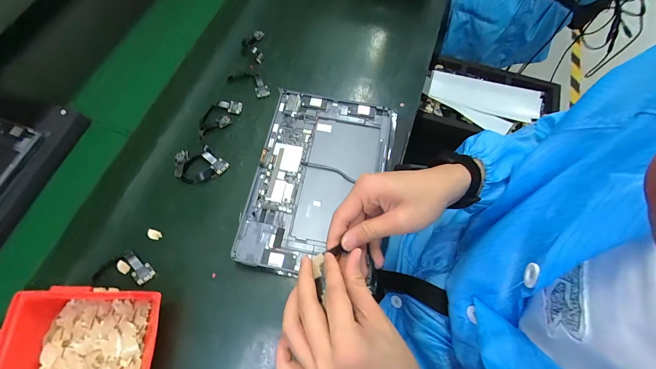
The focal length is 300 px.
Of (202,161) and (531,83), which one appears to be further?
(531,83)

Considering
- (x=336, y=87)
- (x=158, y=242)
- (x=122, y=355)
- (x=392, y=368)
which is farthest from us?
(x=336, y=87)

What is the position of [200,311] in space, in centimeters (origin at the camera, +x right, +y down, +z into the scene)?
(-15.4, 15.3, 36.3)

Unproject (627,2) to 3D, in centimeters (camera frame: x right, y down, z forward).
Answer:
(66.8, -40.6, 67.1)

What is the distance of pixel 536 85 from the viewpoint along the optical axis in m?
0.706

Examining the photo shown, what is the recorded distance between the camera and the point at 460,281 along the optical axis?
36.2 cm

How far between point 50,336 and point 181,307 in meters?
0.134

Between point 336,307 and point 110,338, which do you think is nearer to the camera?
point 336,307

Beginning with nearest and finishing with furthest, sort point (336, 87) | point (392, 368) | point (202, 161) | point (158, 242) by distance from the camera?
point (392, 368), point (158, 242), point (202, 161), point (336, 87)

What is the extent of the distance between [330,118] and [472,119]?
17.01 inches

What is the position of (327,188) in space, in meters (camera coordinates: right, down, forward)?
(0.000, 0.005, 0.398)

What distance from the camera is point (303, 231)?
1.229ft

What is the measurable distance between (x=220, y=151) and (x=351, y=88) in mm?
227

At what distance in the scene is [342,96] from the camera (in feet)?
1.574

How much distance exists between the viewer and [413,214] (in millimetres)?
286

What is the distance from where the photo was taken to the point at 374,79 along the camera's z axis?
48.7 cm

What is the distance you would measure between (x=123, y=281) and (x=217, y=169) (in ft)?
0.584

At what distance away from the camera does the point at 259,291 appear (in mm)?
366

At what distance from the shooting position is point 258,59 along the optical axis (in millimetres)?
507

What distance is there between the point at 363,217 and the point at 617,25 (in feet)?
2.804

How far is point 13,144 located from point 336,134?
0.450m

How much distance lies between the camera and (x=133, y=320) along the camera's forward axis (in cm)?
34.5
